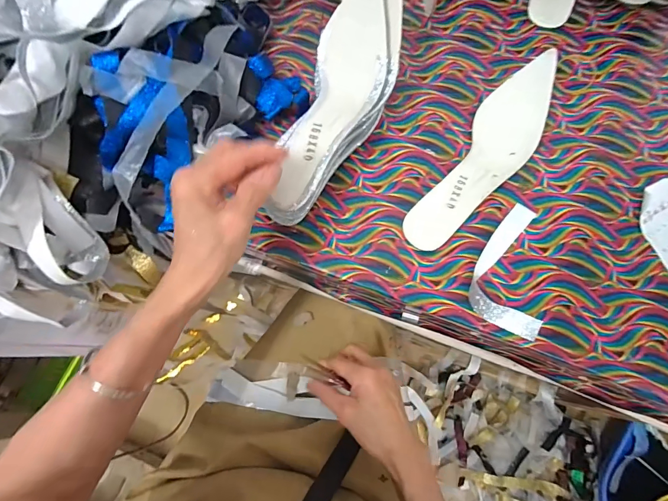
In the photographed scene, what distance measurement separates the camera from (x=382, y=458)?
335 mm

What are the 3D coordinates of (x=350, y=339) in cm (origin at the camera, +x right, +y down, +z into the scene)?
(2.3, 11.8, 46.8)

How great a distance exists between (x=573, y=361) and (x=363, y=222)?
0.879 ft

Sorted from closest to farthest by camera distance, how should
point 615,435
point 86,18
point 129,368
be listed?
point 129,368 < point 86,18 < point 615,435

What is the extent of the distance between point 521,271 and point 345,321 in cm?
22.1

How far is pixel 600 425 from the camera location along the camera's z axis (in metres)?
0.923

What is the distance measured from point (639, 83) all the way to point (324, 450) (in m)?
0.603

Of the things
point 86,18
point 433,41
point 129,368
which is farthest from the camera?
point 433,41

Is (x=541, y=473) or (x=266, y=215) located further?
(x=541, y=473)

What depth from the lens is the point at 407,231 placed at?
0.400 meters

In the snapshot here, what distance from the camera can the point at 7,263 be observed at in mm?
418

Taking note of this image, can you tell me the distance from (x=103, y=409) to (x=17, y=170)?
10.80 inches

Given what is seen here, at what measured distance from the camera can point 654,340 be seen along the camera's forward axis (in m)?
0.351

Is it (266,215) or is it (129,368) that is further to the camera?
(266,215)

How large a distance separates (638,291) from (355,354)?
12.59 inches

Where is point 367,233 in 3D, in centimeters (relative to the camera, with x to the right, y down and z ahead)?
(4.0, -1.9, 40.7)

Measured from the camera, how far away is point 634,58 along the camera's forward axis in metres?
0.452

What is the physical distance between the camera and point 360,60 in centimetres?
39.1

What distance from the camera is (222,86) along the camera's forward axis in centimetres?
42.2

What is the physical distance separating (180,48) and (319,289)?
1.006 feet

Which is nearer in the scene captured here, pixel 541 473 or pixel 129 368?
pixel 129 368

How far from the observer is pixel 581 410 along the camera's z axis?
38.07 inches

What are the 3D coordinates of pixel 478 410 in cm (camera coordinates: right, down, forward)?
(39.6, 43.6, 92.8)
